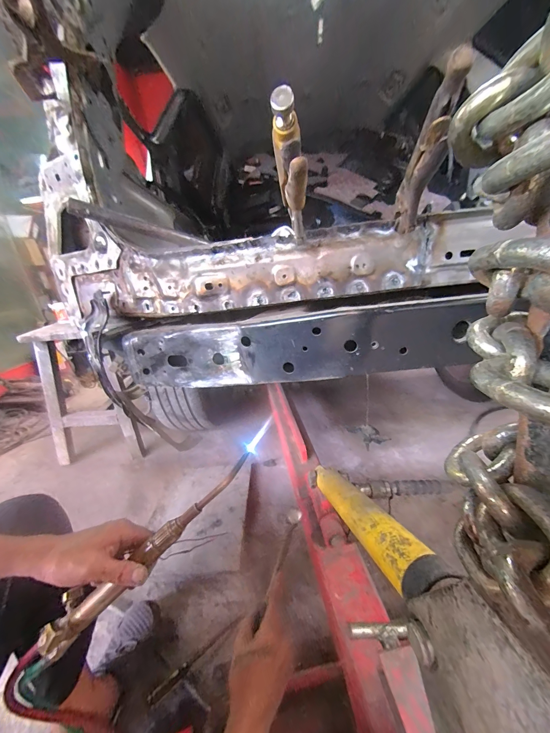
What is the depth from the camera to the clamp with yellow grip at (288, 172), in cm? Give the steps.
Edge pixels: (278, 86), (303, 241)
Actual size across the view ≈ 15.9 cm
Apparent size = √((303 - 278)² + (241 - 86)²) = 157 px
Focal length ≈ 280 px
Distance = focal length × actual size / apparent size = 280 × 15.9 / 157 = 28.4 cm
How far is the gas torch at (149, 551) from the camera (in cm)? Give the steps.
Edge pixels: (39, 656), (251, 452)
Actual size across the view ≈ 37.6 cm
Apparent size = √((251 - 39)² + (656 - 452)²) = 294 px
Distance = focal length × actual size / apparent size = 280 × 37.6 / 294 = 35.8 cm
